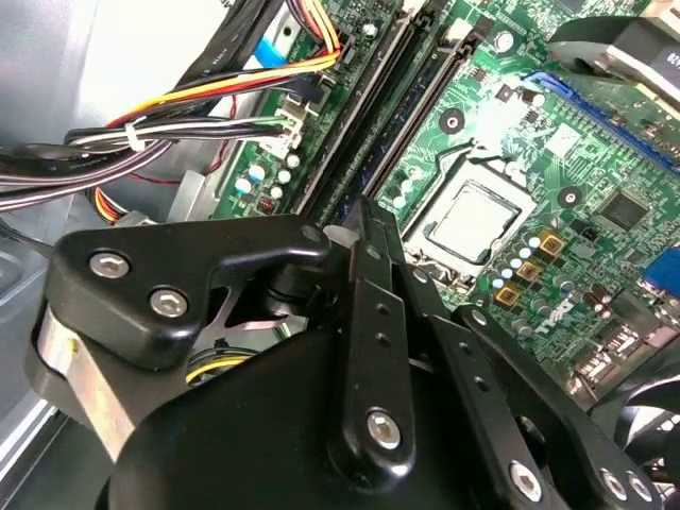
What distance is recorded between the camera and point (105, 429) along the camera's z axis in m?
0.070

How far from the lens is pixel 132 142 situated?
14.7cm

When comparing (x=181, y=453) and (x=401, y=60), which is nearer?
(x=181, y=453)

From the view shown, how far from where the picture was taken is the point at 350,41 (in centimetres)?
16.2

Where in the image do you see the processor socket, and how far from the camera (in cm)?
(468, 223), 21.6 cm

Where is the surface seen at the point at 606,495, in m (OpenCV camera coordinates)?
(0.049, 0.044, 0.076)

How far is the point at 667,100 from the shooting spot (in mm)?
127

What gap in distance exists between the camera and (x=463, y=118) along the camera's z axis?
0.197 meters

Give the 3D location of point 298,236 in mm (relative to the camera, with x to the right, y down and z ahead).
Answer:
(-11, -4, 115)

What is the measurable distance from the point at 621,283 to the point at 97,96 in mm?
301

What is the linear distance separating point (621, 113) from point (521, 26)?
0.184 feet

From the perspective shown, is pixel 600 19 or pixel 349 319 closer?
pixel 349 319

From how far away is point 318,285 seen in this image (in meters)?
0.116

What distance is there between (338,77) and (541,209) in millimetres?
123

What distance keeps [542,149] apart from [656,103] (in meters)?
0.079

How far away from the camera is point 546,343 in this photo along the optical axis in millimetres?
259

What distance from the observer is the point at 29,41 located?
19.8 cm

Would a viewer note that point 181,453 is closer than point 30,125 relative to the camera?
Yes
